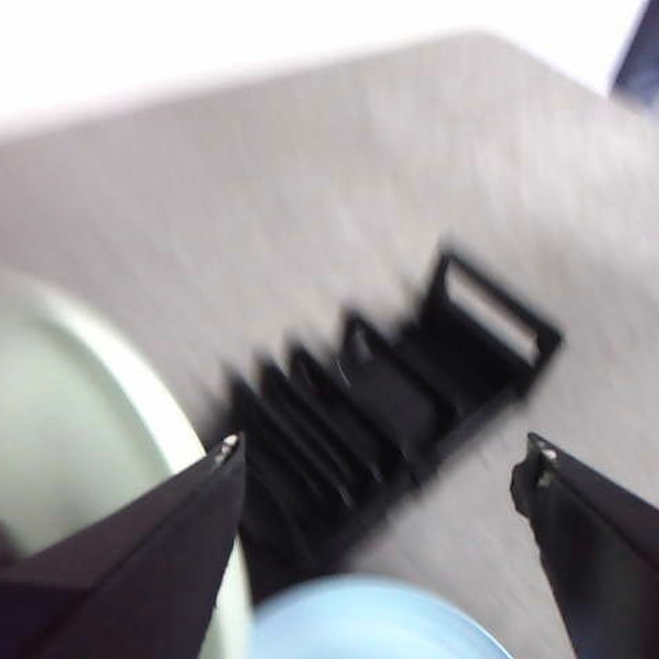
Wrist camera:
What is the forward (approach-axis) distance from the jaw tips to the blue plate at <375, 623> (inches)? 6.4in
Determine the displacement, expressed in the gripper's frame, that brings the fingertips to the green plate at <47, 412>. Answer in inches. 6.4in left / 2.8in down / 6.0in forward
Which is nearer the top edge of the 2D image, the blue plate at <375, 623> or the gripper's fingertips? The gripper's fingertips
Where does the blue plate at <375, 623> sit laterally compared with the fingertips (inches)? 0.2in left
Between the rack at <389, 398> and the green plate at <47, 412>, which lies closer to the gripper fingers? The green plate
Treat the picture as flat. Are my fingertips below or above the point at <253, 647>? Above
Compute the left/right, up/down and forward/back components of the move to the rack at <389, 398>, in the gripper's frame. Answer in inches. 0.1in right / 5.0in down / 11.0in forward
